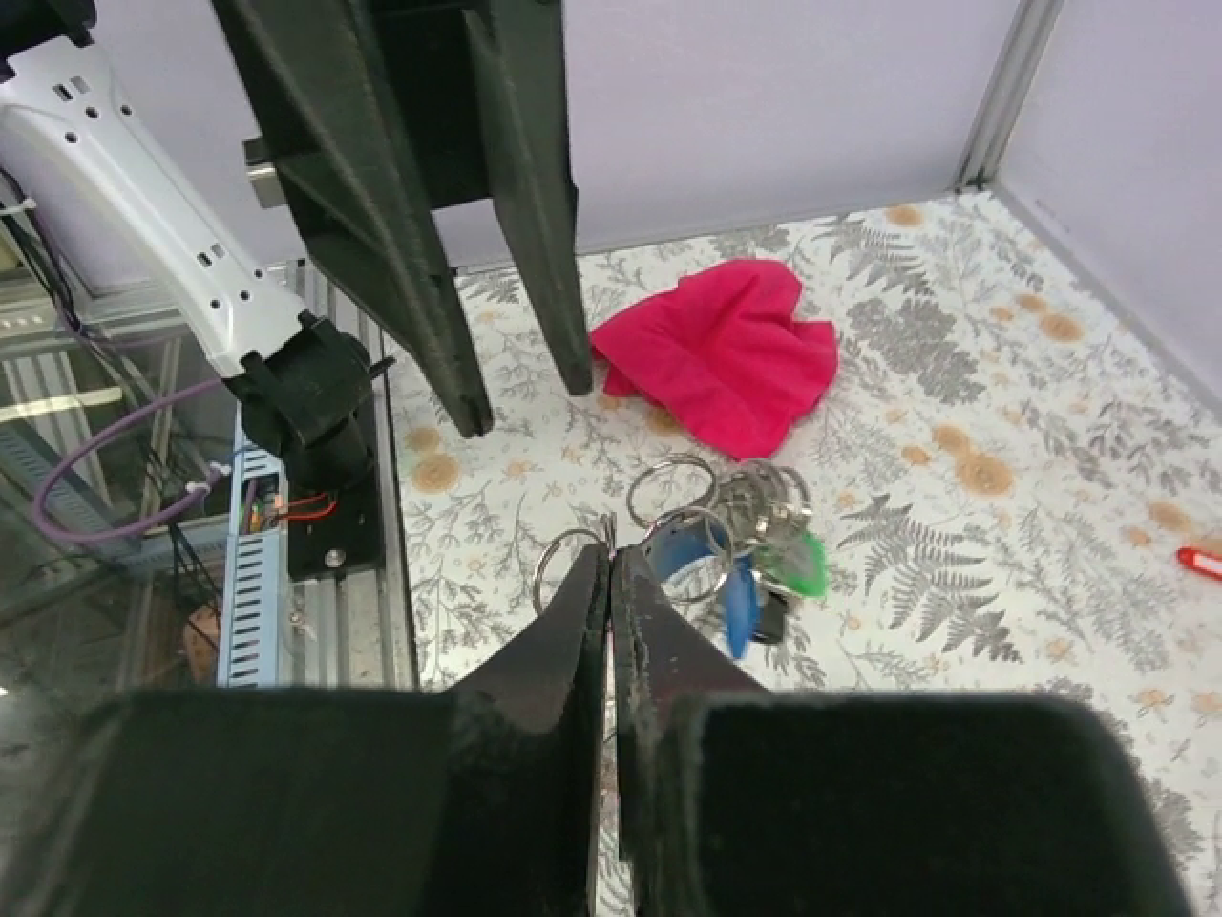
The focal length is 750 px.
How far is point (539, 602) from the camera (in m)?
0.542
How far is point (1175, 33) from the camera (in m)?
0.649
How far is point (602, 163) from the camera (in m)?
0.795
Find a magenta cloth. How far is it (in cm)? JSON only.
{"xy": [715, 348], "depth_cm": 64.5}
